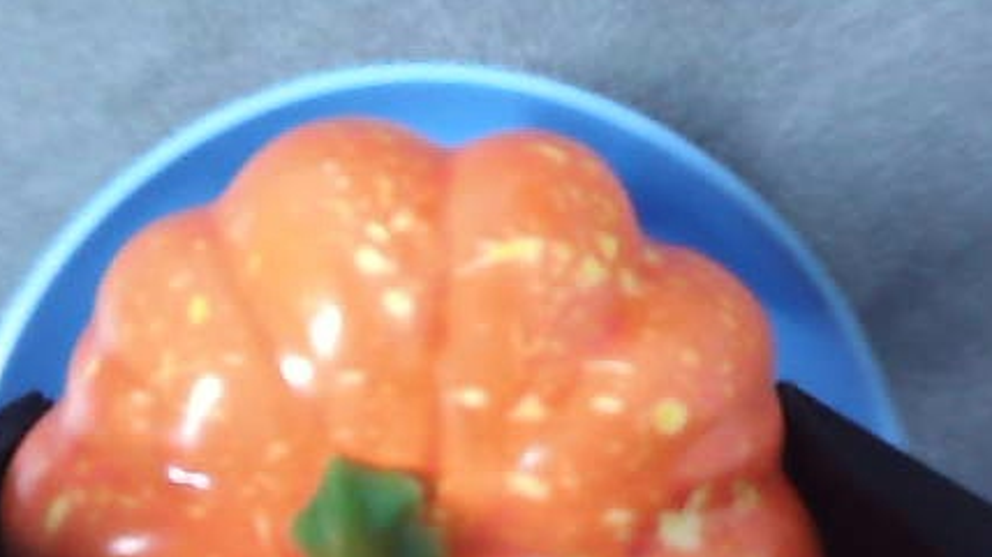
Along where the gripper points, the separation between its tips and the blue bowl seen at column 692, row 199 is 39 mm.
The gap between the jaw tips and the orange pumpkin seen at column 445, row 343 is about 36 mm.
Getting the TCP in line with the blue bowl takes 41 mm right and 12 mm up.
